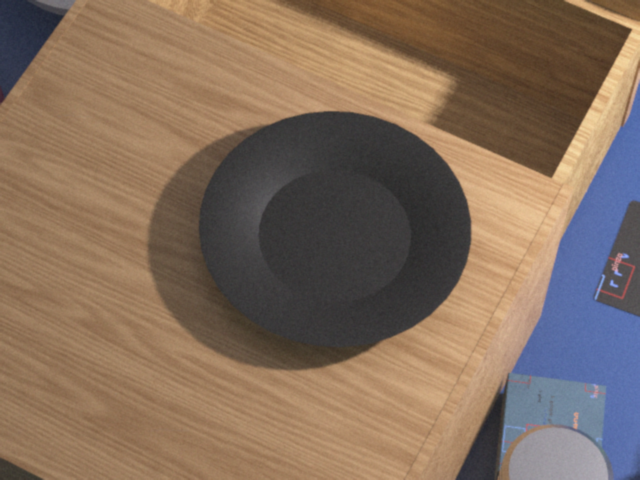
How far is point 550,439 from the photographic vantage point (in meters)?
1.204

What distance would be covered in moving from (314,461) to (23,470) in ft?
0.532

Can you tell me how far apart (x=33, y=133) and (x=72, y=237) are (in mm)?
78

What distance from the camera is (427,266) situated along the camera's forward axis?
3.923ft

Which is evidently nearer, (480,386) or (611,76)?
(480,386)

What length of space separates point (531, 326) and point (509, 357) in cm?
5.2

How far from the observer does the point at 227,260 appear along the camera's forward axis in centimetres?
119.2

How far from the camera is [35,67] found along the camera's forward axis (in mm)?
1271

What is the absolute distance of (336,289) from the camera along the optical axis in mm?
1194

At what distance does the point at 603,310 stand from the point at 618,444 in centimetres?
9.9

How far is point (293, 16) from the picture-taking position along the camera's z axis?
58.65 inches

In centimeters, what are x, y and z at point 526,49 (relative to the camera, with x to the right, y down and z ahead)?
(14.3, -13.2, 141.7)

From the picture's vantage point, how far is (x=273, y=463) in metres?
1.143

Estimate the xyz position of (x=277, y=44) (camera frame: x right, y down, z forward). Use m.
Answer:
(-0.031, -0.141, 1.477)

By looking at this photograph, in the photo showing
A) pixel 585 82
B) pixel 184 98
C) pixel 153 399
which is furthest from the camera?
pixel 585 82

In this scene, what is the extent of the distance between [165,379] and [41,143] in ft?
0.583

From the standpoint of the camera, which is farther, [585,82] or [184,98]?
[585,82]

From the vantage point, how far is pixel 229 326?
3.887 feet

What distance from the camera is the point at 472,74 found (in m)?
1.468

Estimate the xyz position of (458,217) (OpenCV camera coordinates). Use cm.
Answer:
(8.2, -1.3, 120.9)

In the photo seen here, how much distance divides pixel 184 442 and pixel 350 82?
0.399m

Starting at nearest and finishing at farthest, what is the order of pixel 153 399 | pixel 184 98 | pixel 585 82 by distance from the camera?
1. pixel 153 399
2. pixel 184 98
3. pixel 585 82
